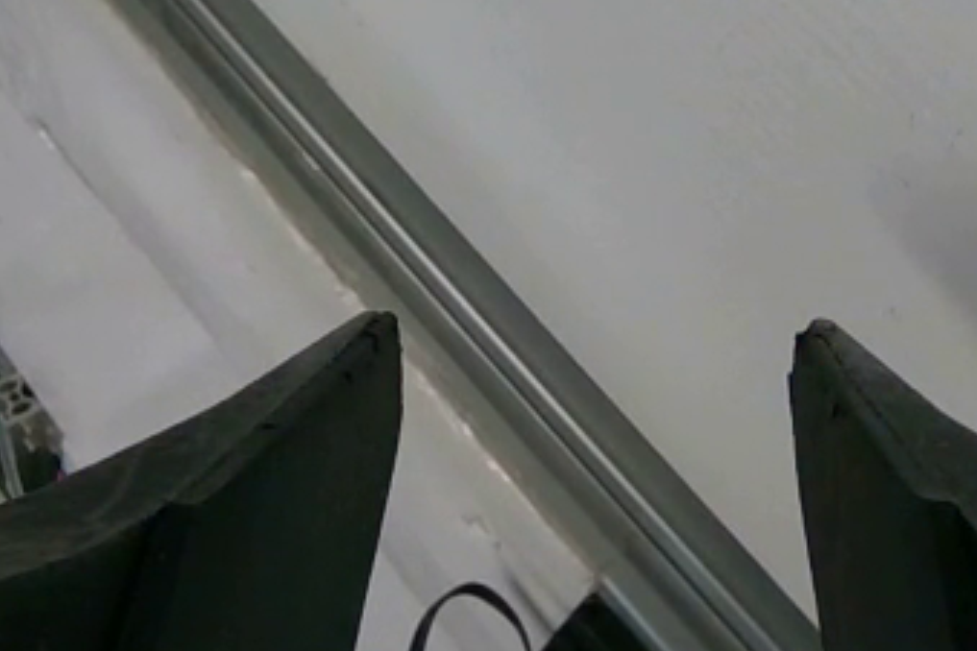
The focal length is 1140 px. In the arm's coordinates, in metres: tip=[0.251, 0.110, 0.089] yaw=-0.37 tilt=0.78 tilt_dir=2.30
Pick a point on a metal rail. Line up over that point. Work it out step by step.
Metal rail: pixel (684, 580)
Spot straight below the gripper: (905, 130)
Gap right in the image ≈ -0.051 m
Gap up in the image ≈ -0.165 m
Image right, in the arm's axes = (cos(yaw), sin(yaw)) = (cos(-0.37), sin(-0.37)) = (0.932, -0.362)
Image up, in the arm's axes = (-sin(yaw), cos(yaw)) = (0.362, 0.932)
Move = gap right × image right + gap up × image up = -0.051 × (0.932, -0.362) + (-0.165) × (0.362, 0.932) = (-0.107, -0.135) m
Target = tip + move = (0.251, 0.110) + (-0.107, -0.135) = (0.144, -0.025) m
Length of the move = √((-0.107)² + (-0.135)²) = 0.172 m
Lined up to begin with (within 0.02 m)? 0.172 ≥ 0.02, so no
